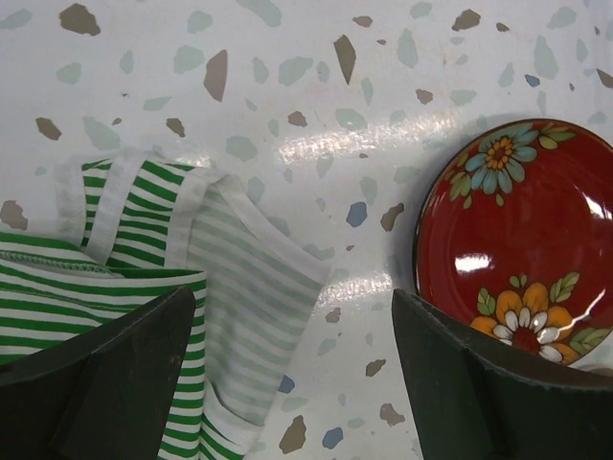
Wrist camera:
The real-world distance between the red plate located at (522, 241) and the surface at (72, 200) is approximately 10.3 inches.
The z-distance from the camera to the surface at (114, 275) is 7.4 inches.
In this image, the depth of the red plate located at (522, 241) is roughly 9.4 inches.
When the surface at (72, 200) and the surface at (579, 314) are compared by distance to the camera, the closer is the surface at (72, 200).
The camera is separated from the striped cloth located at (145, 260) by 8.1 inches.
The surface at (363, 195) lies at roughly 8.9 inches from the camera.
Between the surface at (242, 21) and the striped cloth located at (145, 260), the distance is 5.6 inches.
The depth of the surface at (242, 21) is 8.1 inches.
